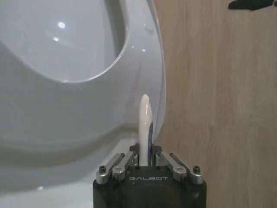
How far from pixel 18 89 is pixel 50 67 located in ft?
0.304

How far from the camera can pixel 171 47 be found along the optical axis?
27.85 inches

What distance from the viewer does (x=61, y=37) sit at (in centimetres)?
24.3

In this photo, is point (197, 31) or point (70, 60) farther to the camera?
point (197, 31)

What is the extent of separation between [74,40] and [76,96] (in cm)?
13.4

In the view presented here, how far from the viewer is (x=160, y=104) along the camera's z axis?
26.7cm

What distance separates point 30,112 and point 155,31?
9.59 inches

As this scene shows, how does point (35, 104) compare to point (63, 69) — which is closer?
point (35, 104)

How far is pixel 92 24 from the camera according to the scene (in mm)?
289

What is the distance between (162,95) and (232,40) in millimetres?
410

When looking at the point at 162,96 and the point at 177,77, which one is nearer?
the point at 162,96

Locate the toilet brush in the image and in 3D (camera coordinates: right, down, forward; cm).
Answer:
[144, 126], at (0.6, 2.0, 18.6)

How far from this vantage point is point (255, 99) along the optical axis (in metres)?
0.439

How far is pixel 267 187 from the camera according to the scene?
397 mm

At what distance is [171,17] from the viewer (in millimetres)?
734

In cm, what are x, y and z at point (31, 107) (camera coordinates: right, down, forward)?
(-11.3, 0.1, 14.7)

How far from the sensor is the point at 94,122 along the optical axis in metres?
0.176

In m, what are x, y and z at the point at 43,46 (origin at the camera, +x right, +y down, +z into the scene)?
(-0.153, -0.070, 0.222)
